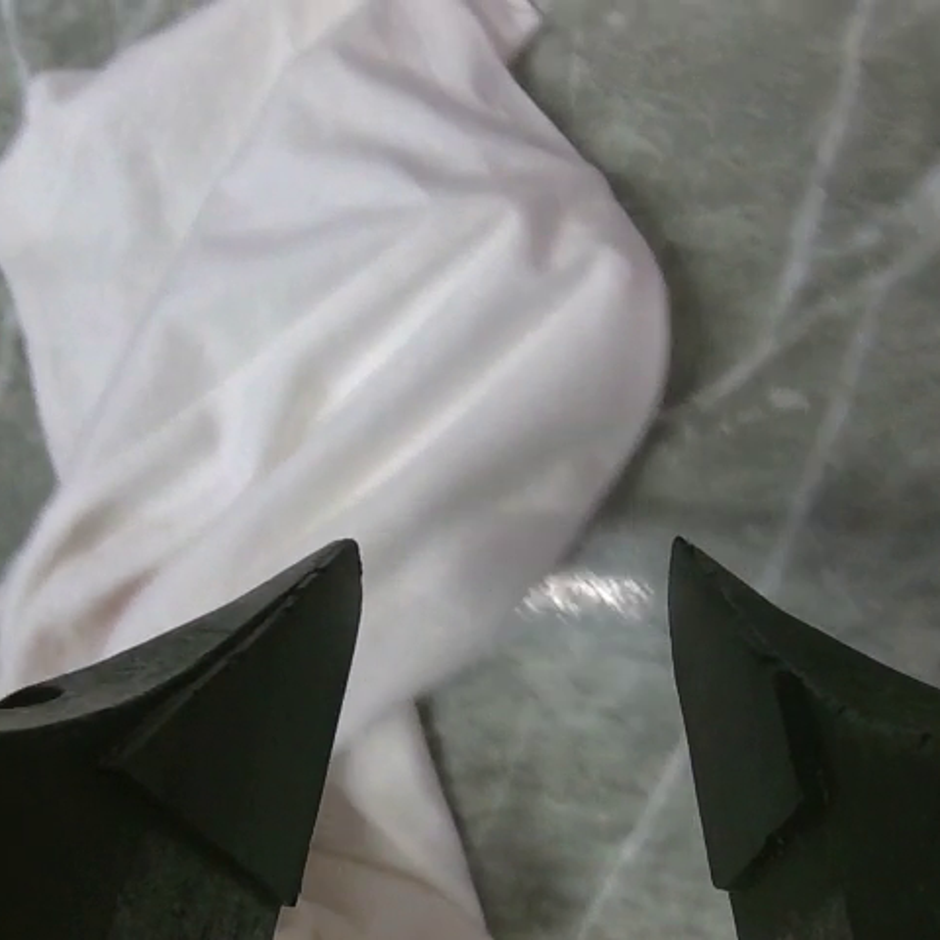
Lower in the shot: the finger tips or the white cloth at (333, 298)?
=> In the shot, the finger tips appear lower than the white cloth at (333, 298).
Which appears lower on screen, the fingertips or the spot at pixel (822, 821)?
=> In the photo, the spot at pixel (822, 821) appears lower than the fingertips.
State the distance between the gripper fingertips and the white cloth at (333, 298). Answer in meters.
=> The fingertips are 0.075 m from the white cloth.
